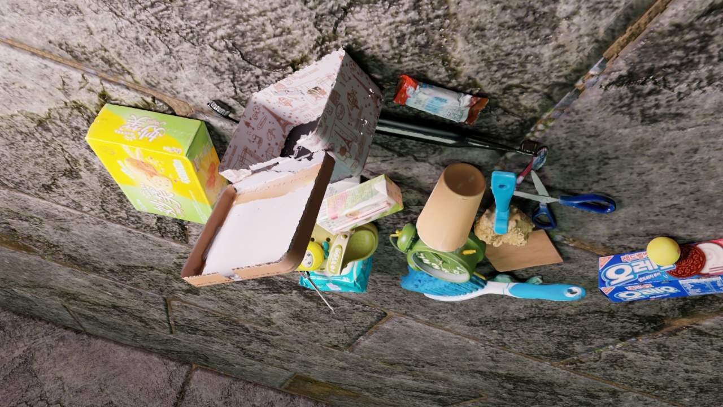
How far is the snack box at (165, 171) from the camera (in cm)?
81.5
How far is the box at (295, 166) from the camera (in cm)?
56.9
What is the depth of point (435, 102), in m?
0.57
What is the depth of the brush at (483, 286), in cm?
88.7
